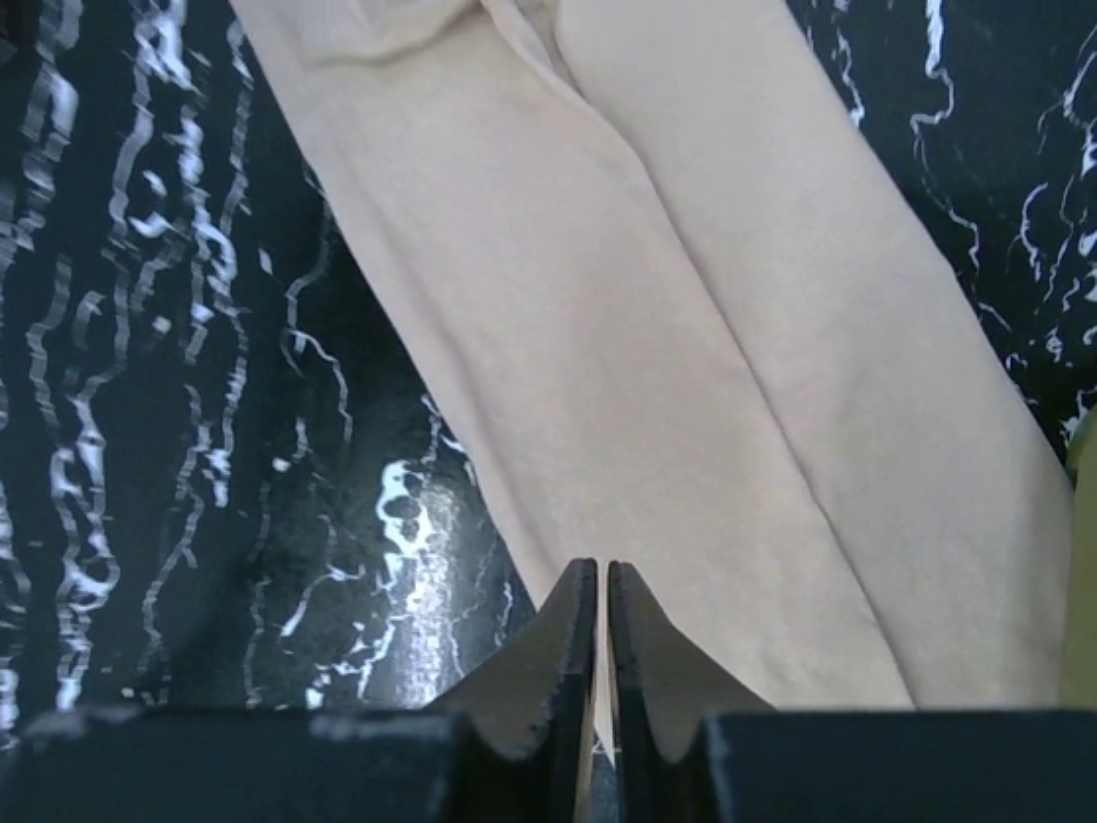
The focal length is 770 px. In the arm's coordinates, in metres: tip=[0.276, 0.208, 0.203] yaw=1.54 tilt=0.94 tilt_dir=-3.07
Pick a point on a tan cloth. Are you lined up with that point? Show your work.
Tan cloth: at (511, 231)
Going straight down, the gripper lands at: (665, 550)
Gap right in the image ≈ -0.066 m
Gap up in the image ≈ 0.142 m
Image right, in the arm's axes = (cos(yaw), sin(yaw)) = (cos(1.54), sin(1.54)) = (0.031, 1.000)
Image up, in the arm's axes = (-sin(yaw), cos(yaw)) = (-1.000, 0.031)
Move = gap right × image right + gap up × image up = -0.066 × (0.031, 1.000) + 0.142 × (-1.000, 0.031) = (-0.144, -0.062) m
Goal = tip + move = (0.276, 0.208) + (-0.144, -0.062) = (0.132, 0.146) m
Length of the move = √((-0.144)² + (-0.062)²) = 0.157 m
Lined up (within 0.02 m)? 0.157 ≥ 0.02, so no
